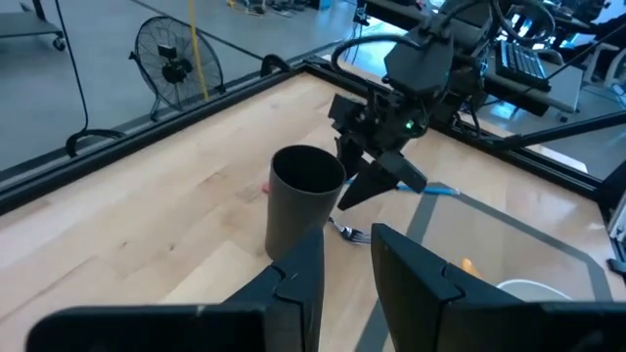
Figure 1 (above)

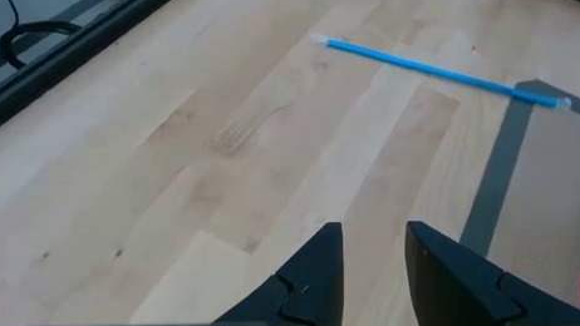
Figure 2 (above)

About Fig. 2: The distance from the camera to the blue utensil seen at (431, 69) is 43 centimetres.
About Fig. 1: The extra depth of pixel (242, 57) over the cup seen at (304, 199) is 272 centimetres.
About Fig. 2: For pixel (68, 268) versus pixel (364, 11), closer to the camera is pixel (68, 268).
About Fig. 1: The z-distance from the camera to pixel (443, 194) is 55 centimetres.
